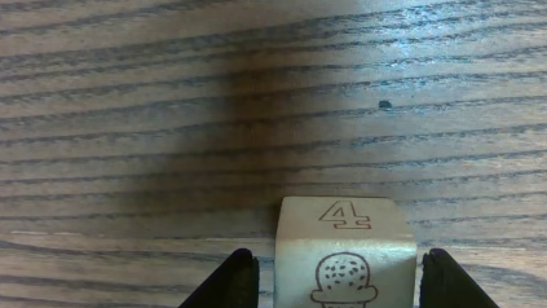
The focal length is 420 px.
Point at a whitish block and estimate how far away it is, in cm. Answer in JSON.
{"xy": [345, 246], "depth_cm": 8.8}
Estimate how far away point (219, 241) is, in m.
0.12
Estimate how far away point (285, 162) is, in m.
0.12
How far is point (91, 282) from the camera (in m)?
0.12
